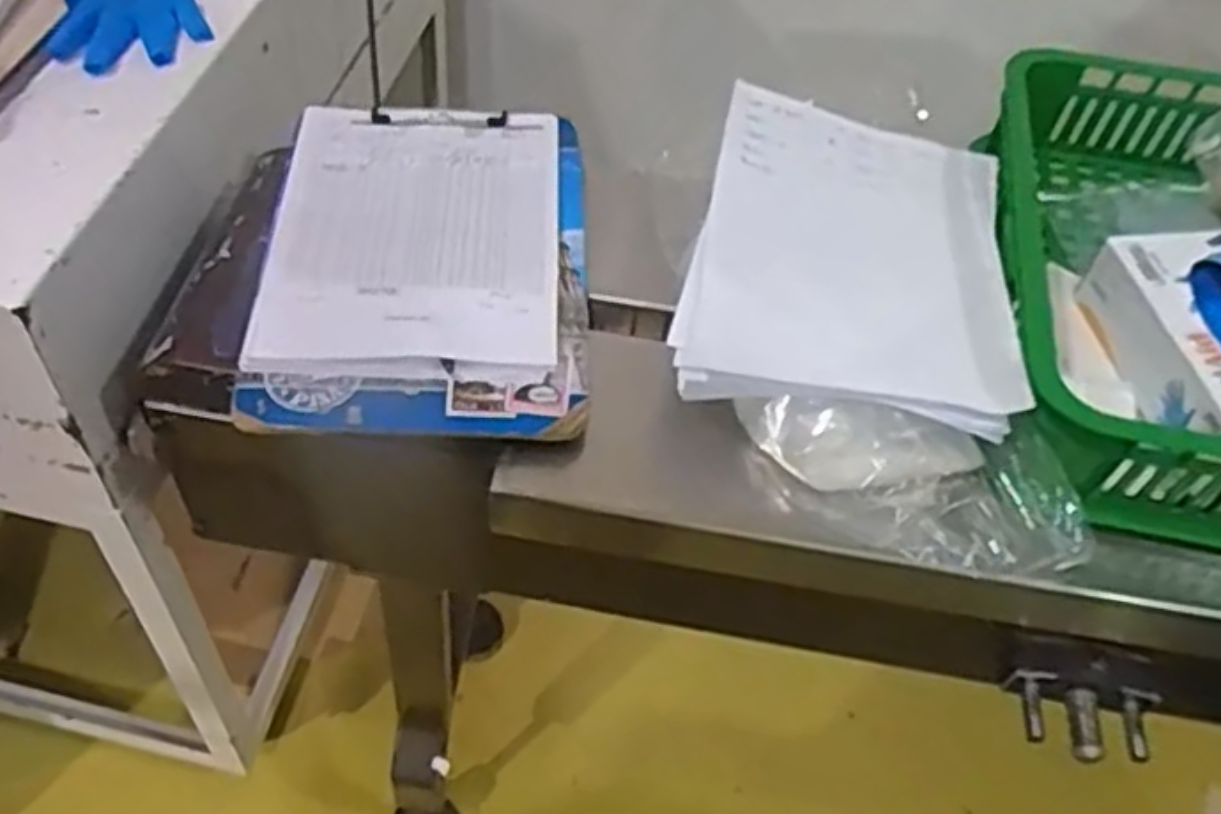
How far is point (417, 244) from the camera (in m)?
0.781
